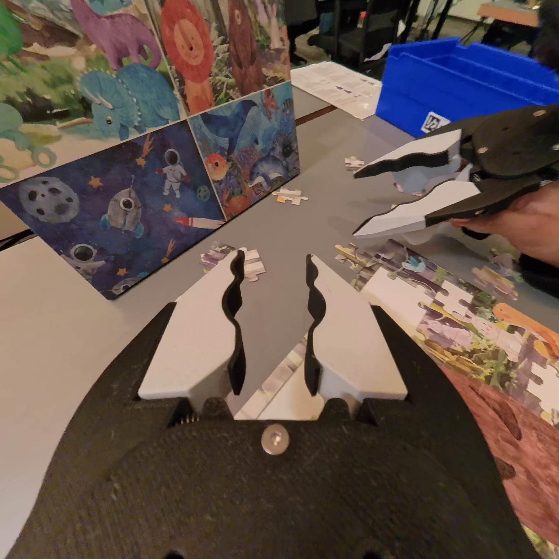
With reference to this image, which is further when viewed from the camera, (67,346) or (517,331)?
(517,331)

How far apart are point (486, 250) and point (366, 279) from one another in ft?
0.56

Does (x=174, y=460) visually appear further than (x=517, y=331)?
No

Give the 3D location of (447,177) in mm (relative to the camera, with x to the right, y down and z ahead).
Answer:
(276, -167, 385)

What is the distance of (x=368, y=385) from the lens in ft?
0.21

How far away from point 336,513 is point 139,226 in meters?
0.24

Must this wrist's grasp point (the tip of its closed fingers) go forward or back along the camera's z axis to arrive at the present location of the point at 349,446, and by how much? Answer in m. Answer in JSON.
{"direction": "back", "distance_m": 0.103}

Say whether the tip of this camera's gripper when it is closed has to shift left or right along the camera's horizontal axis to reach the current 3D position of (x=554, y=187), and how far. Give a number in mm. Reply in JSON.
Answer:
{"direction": "right", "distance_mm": 219}

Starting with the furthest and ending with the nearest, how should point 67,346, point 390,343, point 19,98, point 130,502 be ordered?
point 67,346 → point 19,98 → point 390,343 → point 130,502

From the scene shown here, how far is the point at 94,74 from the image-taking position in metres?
0.16

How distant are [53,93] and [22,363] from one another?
203 mm

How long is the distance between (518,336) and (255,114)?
0.36m

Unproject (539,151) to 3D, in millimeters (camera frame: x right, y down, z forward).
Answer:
(189, -93, 170)

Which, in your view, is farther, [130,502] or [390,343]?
[390,343]

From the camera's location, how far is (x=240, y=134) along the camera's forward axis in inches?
10.31

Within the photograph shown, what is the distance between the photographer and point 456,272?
27.0 centimetres

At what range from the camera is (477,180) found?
192 mm

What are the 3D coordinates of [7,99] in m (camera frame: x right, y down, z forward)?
(-0.161, -0.106, 0.139)

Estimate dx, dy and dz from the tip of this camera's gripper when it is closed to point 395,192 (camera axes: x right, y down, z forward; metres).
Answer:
(0.172, -0.116, 0.197)

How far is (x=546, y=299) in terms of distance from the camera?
0.26 metres

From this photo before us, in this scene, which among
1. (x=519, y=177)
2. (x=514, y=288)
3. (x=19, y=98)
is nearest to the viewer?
(x=19, y=98)

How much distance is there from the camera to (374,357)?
0.07 meters

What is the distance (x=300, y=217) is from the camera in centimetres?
30.7

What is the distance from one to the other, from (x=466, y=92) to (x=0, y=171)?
0.54 metres

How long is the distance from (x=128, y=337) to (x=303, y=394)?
16.0 centimetres

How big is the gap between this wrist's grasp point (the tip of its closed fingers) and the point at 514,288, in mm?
285

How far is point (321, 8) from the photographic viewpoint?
1734 mm
